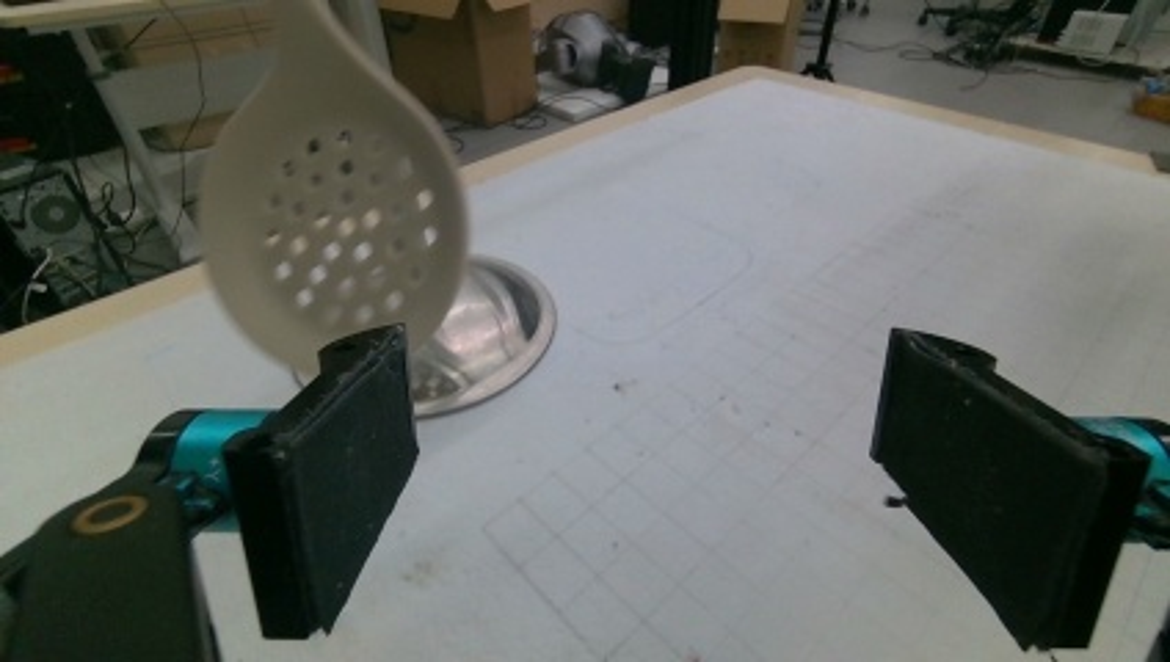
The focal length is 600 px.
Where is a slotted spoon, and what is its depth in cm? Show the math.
Position in the image: (329, 194)
Edge pixels: (274, 354), (395, 85)
Apparent size = sqrt((395 - 274)^2 + (354 - 85)^2) = 295 px
True size: about 10.7 cm
Depth = focal length * true size / apparent size = 600 * 10.7 / 295 = 21.8 cm
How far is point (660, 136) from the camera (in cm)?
56.7
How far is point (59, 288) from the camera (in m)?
1.416
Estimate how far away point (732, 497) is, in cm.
25.4
